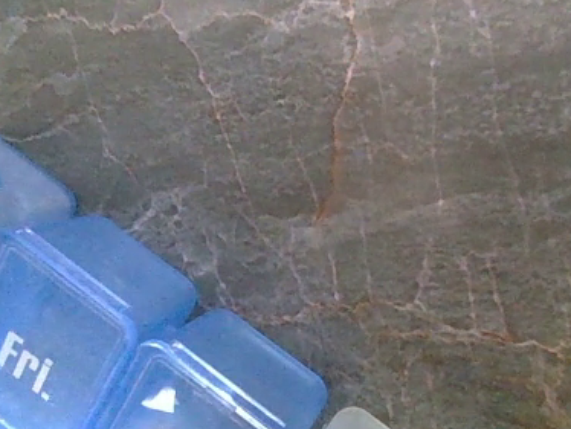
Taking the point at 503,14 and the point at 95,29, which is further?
the point at 95,29

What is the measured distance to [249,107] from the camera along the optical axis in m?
0.101

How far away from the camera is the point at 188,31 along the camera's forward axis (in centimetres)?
10.3

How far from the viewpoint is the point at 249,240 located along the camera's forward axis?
105 millimetres

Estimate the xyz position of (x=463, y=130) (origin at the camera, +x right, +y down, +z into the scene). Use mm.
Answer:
(27, -13, 88)

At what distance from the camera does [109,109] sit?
111 mm

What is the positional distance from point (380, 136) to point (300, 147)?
1.4cm

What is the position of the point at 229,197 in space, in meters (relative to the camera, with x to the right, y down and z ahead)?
(-0.009, -0.003, 0.105)

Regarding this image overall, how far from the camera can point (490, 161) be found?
8.8cm

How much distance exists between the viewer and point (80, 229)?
10.3 cm

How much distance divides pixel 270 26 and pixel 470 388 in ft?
0.219

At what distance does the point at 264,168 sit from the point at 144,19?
3.2cm

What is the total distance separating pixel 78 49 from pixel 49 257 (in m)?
0.039

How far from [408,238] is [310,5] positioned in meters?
0.039

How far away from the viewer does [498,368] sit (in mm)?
92

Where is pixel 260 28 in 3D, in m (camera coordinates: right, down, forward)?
(-0.004, -0.029, 0.098)

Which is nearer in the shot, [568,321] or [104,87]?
[568,321]

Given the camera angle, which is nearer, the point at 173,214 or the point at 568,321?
the point at 568,321

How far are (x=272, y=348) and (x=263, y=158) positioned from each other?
0.107 feet

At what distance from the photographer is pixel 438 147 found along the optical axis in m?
0.090

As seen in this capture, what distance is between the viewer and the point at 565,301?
0.086m
